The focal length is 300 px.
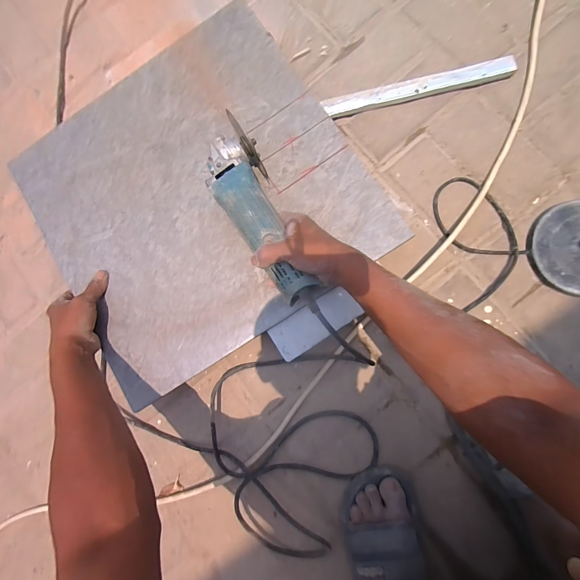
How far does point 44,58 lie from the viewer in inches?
23.99

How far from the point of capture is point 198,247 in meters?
0.476

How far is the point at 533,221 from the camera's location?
508mm

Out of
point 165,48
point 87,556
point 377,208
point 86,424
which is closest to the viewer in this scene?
point 87,556

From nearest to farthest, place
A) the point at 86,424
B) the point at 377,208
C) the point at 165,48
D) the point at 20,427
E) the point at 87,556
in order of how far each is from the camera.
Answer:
the point at 87,556 → the point at 86,424 → the point at 377,208 → the point at 165,48 → the point at 20,427

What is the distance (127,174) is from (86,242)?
0.130 meters

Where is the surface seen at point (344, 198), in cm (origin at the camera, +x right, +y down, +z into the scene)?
(7.9, -13.6, 45.9)

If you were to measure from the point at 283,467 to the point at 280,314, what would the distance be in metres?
0.262

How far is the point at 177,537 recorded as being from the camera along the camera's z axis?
503 millimetres

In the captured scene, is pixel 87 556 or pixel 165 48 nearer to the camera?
pixel 87 556

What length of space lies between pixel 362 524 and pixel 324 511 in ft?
0.215

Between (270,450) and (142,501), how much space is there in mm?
236

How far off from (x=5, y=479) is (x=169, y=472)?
32.9cm

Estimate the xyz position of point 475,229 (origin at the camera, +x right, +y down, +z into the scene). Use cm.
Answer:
(30.8, -10.1, 52.1)

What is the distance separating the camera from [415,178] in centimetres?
53.6

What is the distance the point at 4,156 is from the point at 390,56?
0.778 m

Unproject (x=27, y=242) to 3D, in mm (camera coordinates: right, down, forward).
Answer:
(-527, -95, 593)

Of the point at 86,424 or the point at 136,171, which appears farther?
the point at 136,171

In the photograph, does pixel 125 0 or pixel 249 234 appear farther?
pixel 125 0

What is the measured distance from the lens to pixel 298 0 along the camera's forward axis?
0.576 metres

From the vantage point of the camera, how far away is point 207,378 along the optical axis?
1.762 feet

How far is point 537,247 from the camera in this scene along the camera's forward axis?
0.493 meters

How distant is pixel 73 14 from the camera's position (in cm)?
60.1
